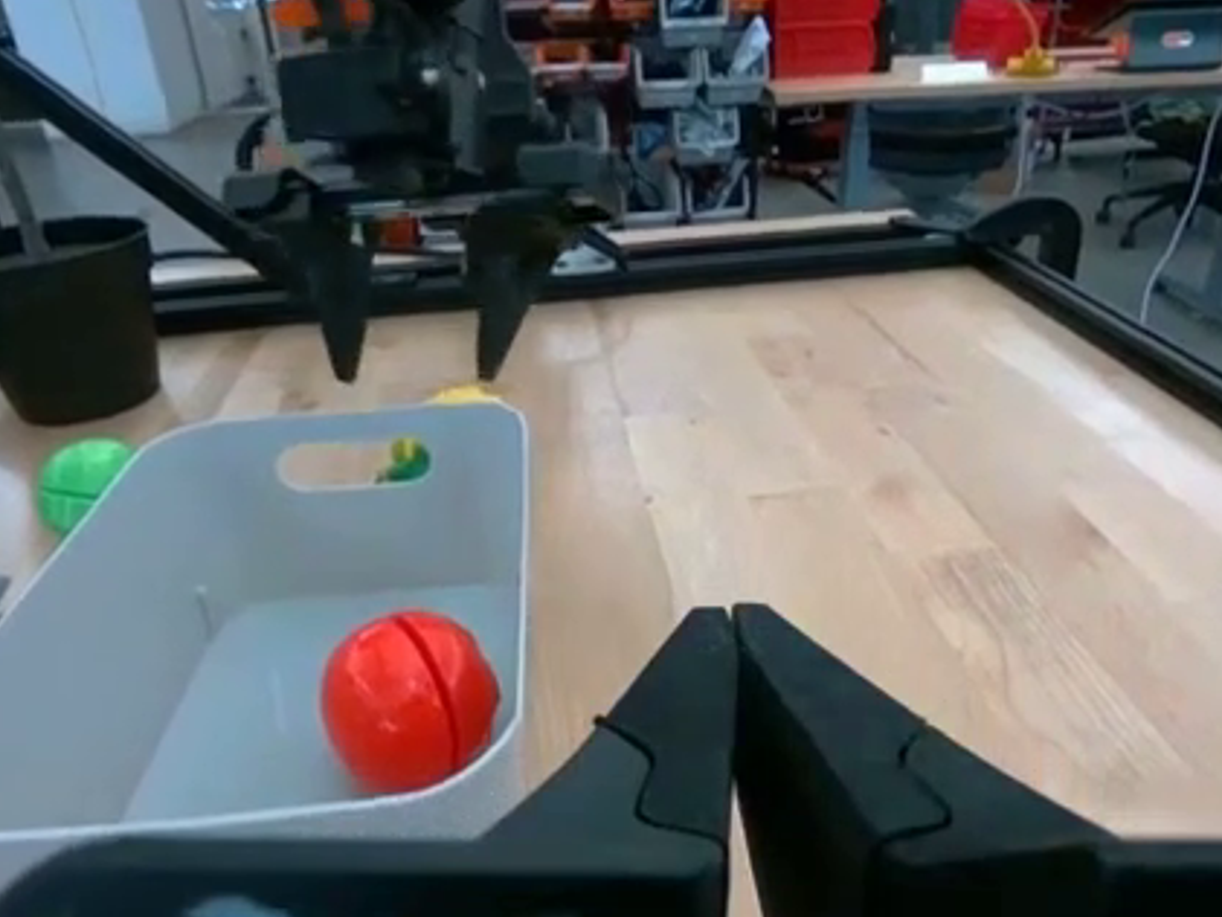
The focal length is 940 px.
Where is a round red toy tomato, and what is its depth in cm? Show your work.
Position in the image: (407, 683)
Edges: (331, 739), (487, 661)
Size in pixels = √((487 - 331)² + (739 - 661)²) = 174 px
True size ≈ 4.9 cm
Depth = focal length · true size / size in pixels = 940 · 4.9 / 174 = 26.5 cm
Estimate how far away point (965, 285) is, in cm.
69.3
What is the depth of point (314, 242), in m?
0.422
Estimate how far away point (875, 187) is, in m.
3.050
